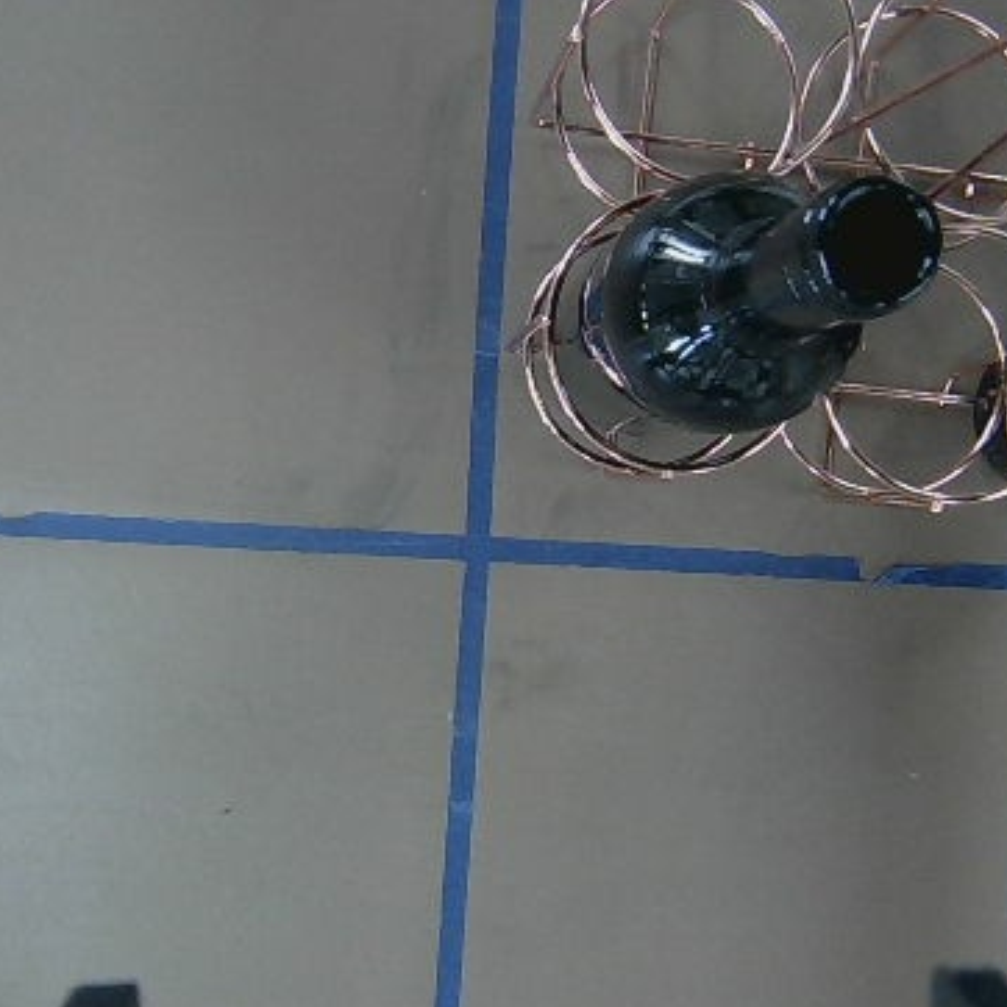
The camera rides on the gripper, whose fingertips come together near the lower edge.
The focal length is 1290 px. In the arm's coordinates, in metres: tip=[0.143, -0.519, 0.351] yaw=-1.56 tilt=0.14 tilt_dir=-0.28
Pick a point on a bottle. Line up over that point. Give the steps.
Bottle: pixel (724, 304)
Where the gripper would land: (431, 693)
Gap right in the picture ~ 0.068 m
Gap up in the picture ~ 0.115 m
Picture right, in the arm's axes = (cos(yaw), sin(yaw)) = (cos(-1.56), sin(-1.56)) = (0.011, -1.000)
Picture up, in the arm's axes = (-sin(yaw), cos(yaw)) = (1.000, 0.011)
Move = gap right * picture right + gap up * picture up = 0.068 * (0.011, -1.000) + 0.115 * (1.000, 0.011) = (0.116, -0.067) m
New position = tip + move = (0.143, -0.519) + (0.116, -0.067) = (0.259, -0.586) m
Length of the move = sqrt(0.116**2 + (-0.067)**2) = 0.134 m
Lined up to begin with (within 0.02 m)? 0.134 >= 0.02, so no
